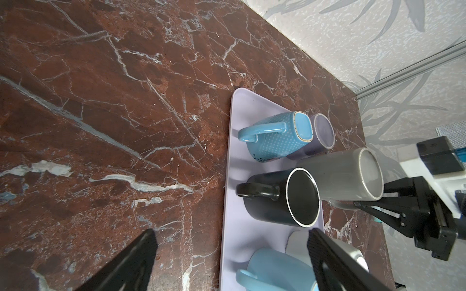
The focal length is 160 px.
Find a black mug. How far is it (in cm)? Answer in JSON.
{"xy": [280, 195], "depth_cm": 22.6}
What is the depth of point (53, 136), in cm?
18.6
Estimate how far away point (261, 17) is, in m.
0.48
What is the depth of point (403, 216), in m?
0.24
